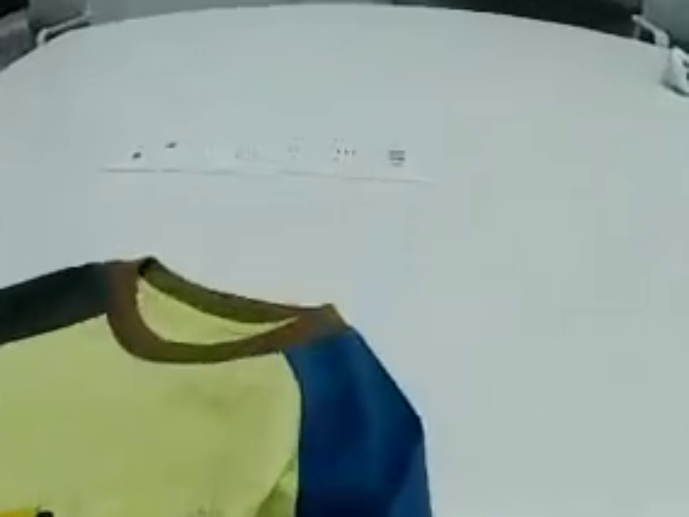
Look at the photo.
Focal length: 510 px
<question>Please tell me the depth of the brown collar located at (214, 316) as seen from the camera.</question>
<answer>0.277 meters, roughly.</answer>
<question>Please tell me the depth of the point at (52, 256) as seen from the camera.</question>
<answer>0.325 meters, roughly.</answer>
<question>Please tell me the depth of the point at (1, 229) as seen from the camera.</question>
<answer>0.354 meters, roughly.</answer>
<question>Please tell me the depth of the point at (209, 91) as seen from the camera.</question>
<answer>0.548 meters, roughly.</answer>
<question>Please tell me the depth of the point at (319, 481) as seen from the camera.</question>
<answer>0.200 meters, roughly.</answer>
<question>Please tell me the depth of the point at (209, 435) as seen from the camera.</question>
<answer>0.220 meters, roughly.</answer>
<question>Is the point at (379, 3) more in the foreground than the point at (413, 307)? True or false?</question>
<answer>False</answer>
